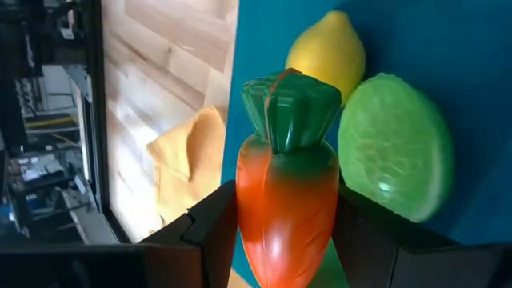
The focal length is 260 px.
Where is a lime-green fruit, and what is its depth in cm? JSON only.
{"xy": [395, 151], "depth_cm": 12.5}
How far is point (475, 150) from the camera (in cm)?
12.1
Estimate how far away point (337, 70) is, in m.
0.134
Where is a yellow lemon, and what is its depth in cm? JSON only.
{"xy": [326, 55], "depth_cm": 13.3}
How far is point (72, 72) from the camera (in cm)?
45.8
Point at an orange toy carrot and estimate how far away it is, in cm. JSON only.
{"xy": [286, 168], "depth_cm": 7.9}
